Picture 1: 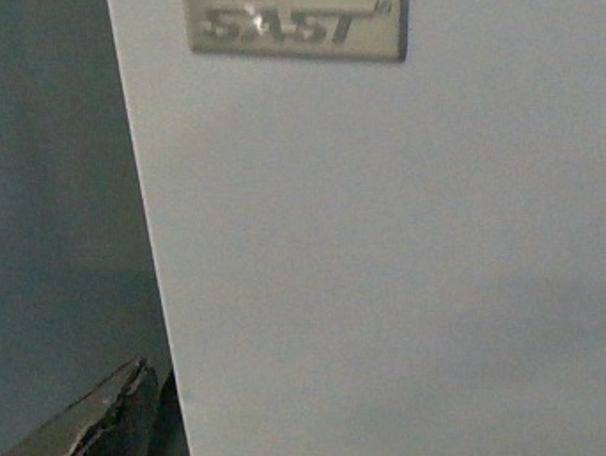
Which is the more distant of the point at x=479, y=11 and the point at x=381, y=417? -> The point at x=381, y=417
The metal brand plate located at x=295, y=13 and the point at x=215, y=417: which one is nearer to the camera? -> The metal brand plate located at x=295, y=13
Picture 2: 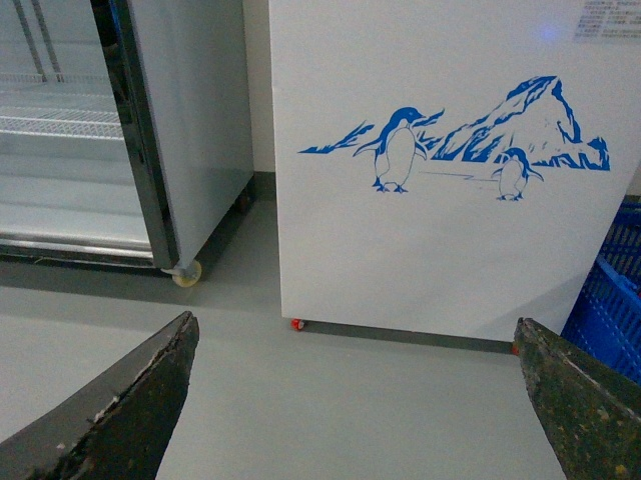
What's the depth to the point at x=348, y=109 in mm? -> 543 mm
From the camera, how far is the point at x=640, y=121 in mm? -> 491 mm
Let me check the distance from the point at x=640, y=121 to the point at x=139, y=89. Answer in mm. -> 696 mm
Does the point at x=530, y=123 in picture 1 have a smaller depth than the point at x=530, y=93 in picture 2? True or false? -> True
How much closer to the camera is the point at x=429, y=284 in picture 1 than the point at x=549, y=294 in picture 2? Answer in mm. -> 390 mm
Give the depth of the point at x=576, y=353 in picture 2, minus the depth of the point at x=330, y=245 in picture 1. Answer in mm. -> -185 mm
